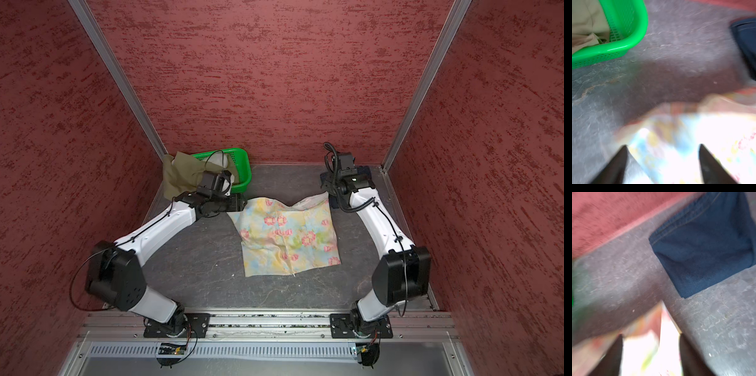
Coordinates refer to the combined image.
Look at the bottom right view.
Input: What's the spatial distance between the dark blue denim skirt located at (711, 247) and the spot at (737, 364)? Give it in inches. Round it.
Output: 10 in
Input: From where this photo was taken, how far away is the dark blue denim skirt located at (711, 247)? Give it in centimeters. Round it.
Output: 28 cm
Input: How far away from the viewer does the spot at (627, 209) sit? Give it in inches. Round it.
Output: 13 in
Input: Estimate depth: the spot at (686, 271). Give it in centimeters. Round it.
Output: 27 cm
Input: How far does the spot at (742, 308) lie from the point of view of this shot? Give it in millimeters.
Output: 284 mm
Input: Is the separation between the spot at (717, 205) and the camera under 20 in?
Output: Yep
